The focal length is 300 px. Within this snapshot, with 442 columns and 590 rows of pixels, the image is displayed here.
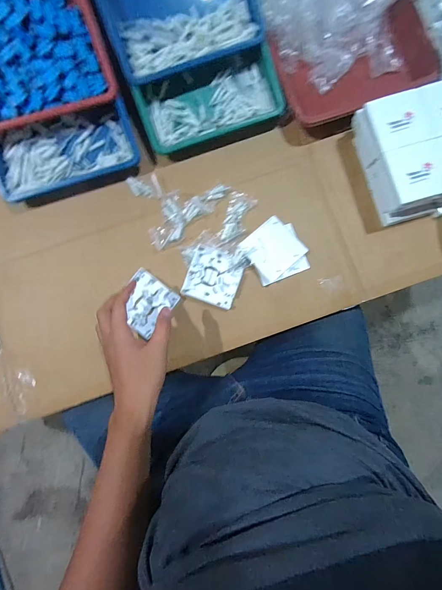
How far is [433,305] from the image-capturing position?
121.1 cm

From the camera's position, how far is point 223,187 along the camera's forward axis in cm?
51.5

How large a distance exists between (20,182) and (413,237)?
0.681 metres

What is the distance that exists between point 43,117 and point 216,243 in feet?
1.140

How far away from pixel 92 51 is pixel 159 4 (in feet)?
0.433

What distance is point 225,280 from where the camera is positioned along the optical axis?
50.5 cm

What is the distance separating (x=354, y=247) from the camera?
1.695ft

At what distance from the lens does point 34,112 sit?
0.481 meters

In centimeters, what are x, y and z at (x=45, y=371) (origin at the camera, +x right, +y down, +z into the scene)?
(-29.6, 12.9, 50.8)

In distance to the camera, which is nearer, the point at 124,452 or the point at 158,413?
the point at 124,452

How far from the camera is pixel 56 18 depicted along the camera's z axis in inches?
18.00

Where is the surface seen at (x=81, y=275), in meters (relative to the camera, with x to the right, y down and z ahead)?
(-0.244, -0.034, 0.524)

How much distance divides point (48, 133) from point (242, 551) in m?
0.640

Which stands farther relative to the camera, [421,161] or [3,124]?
[3,124]

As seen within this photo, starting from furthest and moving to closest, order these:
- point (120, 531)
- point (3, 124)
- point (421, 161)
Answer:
point (3, 124)
point (421, 161)
point (120, 531)

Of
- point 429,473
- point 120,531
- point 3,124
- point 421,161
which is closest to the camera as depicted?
point 120,531

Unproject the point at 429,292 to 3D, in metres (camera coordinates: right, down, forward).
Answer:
(0.868, -0.011, 1.213)

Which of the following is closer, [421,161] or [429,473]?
[421,161]

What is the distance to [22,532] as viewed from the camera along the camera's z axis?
1171mm

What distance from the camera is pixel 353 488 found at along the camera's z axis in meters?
0.276

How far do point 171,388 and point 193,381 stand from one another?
0.040m

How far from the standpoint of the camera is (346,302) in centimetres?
50.7

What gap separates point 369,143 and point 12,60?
22.95 inches
